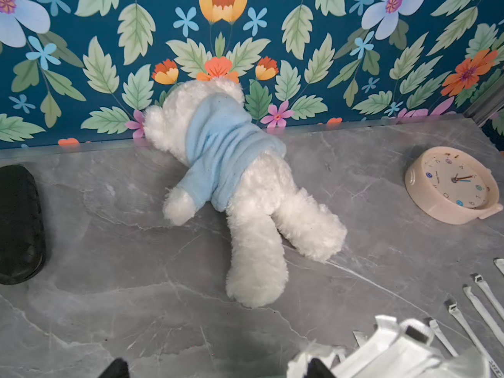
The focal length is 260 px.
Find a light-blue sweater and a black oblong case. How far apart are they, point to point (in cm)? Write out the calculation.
Light-blue sweater: pixel (226, 141), depth ≈ 31.5 cm
Black oblong case: pixel (10, 201), depth ≈ 33.3 cm
Difference in the image plane ≈ 28.4 cm
Depth difference = 33.3 - 31.5 = 1.8 cm
Total distance = sqrt(difference in the image plane^2 + depth difference^2) = sqrt(28.4^2 + 1.8^2) = 28.5 cm
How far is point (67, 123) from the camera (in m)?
0.401
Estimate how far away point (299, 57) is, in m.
0.394
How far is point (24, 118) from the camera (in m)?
0.383
